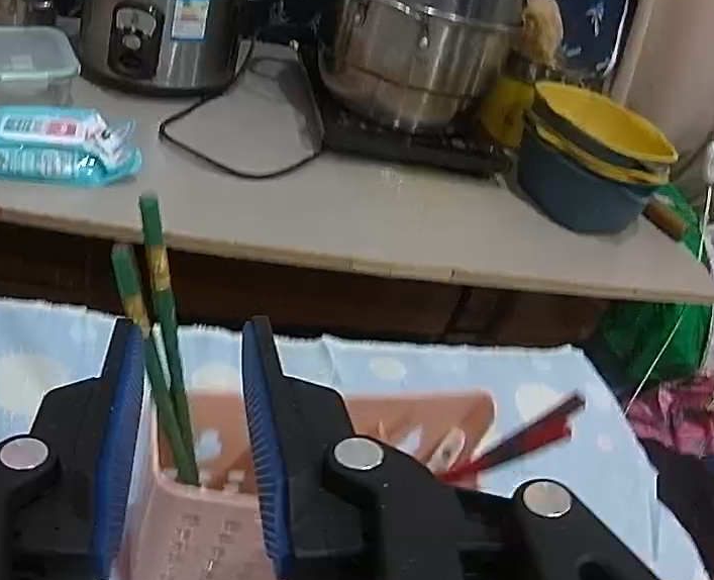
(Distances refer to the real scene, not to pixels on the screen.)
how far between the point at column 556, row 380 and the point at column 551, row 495 Roughly 57.8 cm.
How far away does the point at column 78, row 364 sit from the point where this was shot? Around 44.2 cm.
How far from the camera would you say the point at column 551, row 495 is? It's roughly 8.0 cm from the lens.
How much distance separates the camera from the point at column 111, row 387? Roughly 9.7 cm from the viewpoint.
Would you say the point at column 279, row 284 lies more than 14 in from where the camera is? Yes.
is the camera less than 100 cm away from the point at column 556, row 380 Yes.
